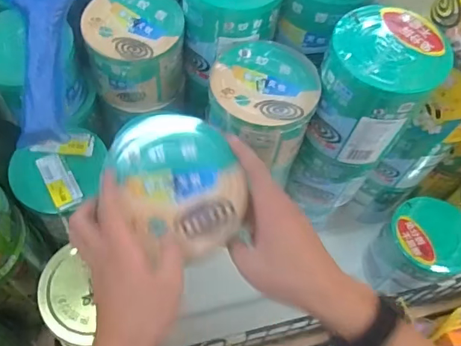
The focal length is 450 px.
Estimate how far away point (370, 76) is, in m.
0.52
